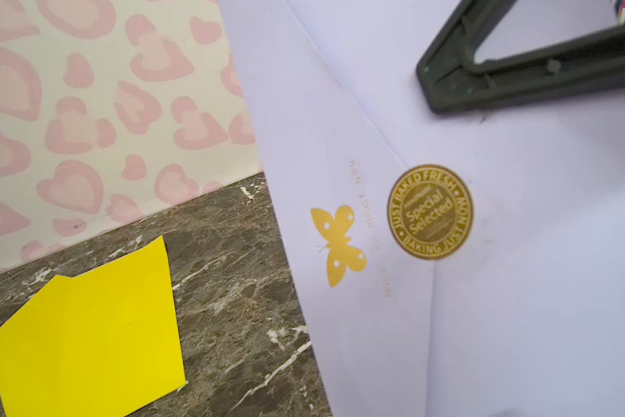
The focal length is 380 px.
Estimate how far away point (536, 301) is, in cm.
9.4
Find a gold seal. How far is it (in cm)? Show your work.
Position in the image: (430, 204)
Edges: (387, 212), (472, 212)
Span in pixels = 472 - 387 = 85 px
Physical span: about 2.5 cm
Depth = focal length * physical span / span in pixels = 380 * 2.5 / 85 = 11.2 cm
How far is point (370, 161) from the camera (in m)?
0.116
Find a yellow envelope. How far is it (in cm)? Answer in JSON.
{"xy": [85, 353], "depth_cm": 36.4}
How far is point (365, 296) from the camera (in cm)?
11.8
